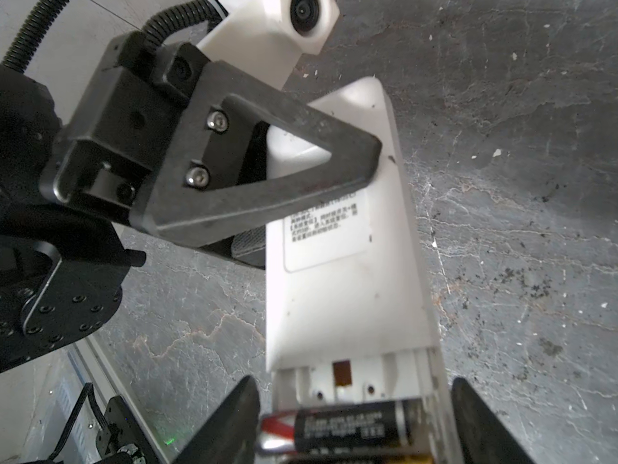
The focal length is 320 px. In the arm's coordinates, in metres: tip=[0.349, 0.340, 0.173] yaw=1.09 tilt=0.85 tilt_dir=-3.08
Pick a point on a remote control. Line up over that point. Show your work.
Remote control: pixel (347, 287)
Spot straight below the gripper: (352, 390)
Error right in the image ≈ 0.003 m
Error up in the image ≈ 0.027 m
Image right, in the arm's axes = (cos(yaw), sin(yaw)) = (cos(1.09), sin(1.09)) = (0.462, 0.887)
Image up, in the arm's axes = (-sin(yaw), cos(yaw)) = (-0.887, 0.462)
Move = error right × image right + error up × image up = 0.003 × (0.462, 0.887) + 0.027 × (-0.887, 0.462) = (-0.023, 0.015) m
Target = tip + move = (0.349, 0.340) + (-0.023, 0.015) = (0.326, 0.355) m
Length of the move = √((-0.023)² + 0.015²) = 0.027 m
Lined up already (within 0.02 m)? 0.027 ≥ 0.02, so no
